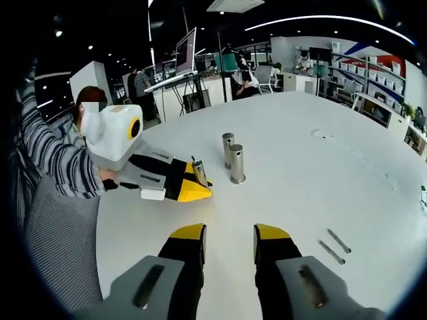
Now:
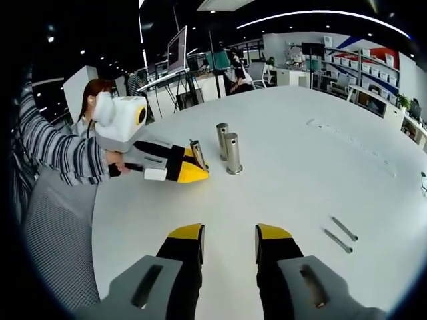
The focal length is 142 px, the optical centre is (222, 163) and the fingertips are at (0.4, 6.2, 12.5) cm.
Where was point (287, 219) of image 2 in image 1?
[286, 228]
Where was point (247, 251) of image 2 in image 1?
[246, 253]
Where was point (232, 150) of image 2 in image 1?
[236, 161]
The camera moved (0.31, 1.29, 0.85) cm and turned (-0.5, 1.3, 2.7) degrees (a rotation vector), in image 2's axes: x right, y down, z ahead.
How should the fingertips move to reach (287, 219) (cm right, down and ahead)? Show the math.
In image 1: (286, 228)
Lens distortion: too large to triangulate
Depth by eye ≈ 15.3 cm
Right of the camera ≈ 8.2 cm
Down from the camera ≈ 7.0 cm
Offset = (right, down, depth) - fingertips = (8.2, 7.0, 15.3) - (0.4, 6.2, 12.5) = (7.8, 0.8, 2.8) cm
Between the fingers? no
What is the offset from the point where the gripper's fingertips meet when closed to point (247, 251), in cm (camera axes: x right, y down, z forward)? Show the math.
In image 1: (246, 253)
Lens distortion: too large to triangulate
Depth by eye ≈ 13.3 cm
Right of the camera ≈ 2.8 cm
Down from the camera ≈ 9.7 cm
Offset = (right, down, depth) - fingertips = (2.8, 9.7, 13.3) - (0.4, 6.2, 12.5) = (2.4, 3.5, 0.8) cm
Between the fingers? no
